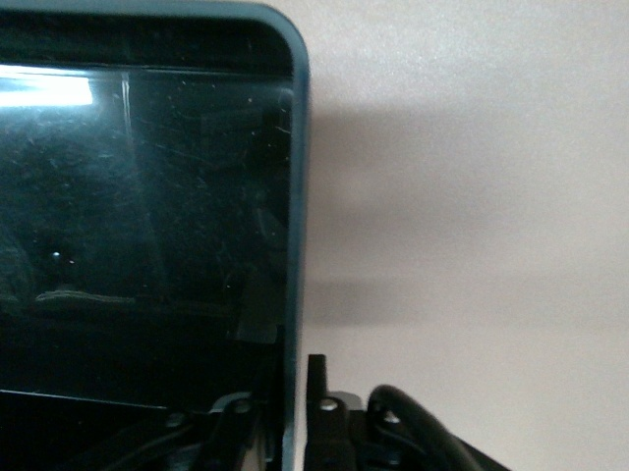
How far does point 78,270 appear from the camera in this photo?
0.735 ft

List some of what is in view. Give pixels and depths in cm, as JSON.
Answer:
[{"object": "box wall", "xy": [292, 245], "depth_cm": 10.6}]

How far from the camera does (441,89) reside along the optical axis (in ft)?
0.620

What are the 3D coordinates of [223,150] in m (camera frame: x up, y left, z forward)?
(0.044, 0.047, 0.192)

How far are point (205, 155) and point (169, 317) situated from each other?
0.103 meters

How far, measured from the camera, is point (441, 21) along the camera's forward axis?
17.9 centimetres

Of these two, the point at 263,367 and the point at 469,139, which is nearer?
the point at 263,367

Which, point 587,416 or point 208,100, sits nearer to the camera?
point 208,100

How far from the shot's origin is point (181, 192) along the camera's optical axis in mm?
202

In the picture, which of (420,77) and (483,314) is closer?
(420,77)

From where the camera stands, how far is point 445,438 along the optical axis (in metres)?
0.099

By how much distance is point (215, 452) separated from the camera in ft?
0.291

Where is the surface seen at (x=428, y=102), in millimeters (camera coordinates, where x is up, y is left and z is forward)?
(68, -57, 191)

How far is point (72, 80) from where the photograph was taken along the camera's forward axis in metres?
0.184

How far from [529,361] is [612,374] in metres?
0.052

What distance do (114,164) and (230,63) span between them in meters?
0.087

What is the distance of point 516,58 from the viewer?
0.594 ft

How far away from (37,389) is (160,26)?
0.271 meters
